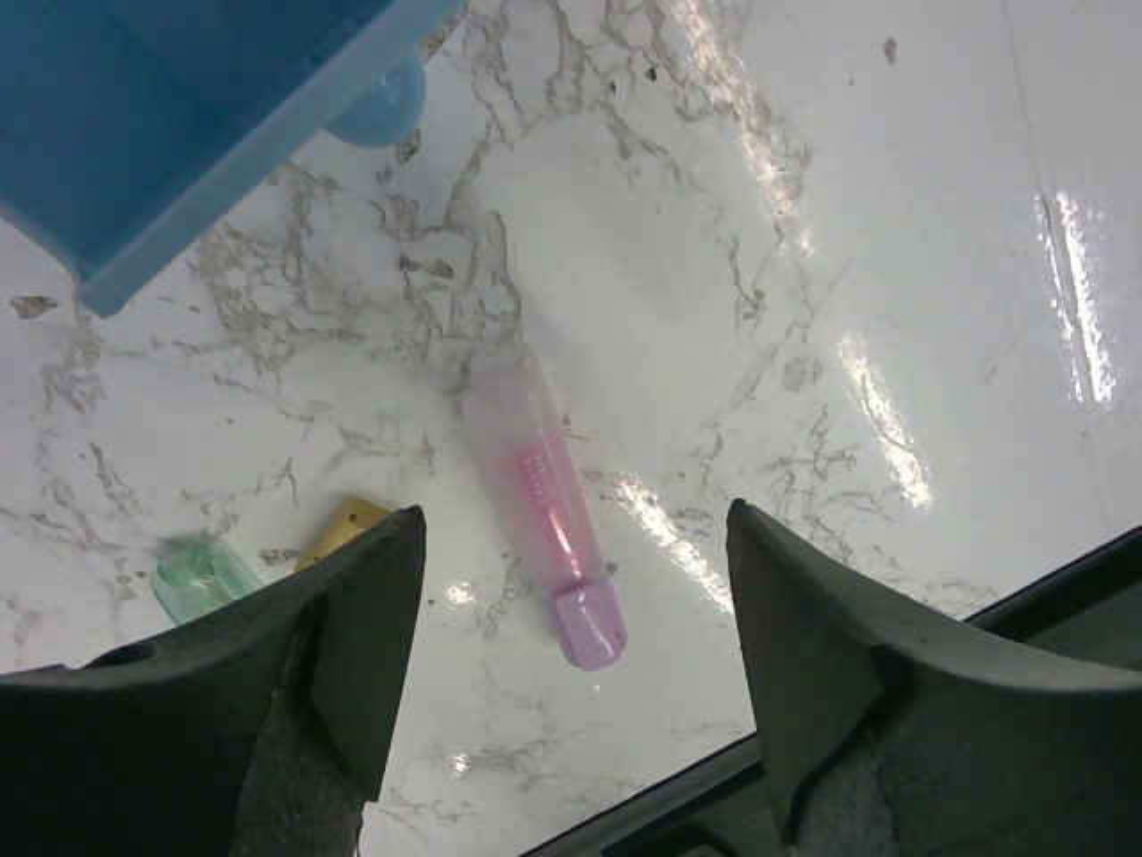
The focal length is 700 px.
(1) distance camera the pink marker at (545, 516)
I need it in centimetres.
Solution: 21.1 centimetres.
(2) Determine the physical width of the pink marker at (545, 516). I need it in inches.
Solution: 1.1 inches.
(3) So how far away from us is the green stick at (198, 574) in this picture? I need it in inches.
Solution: 7.7 inches.
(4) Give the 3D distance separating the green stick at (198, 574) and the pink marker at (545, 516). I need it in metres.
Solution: 0.099 metres.
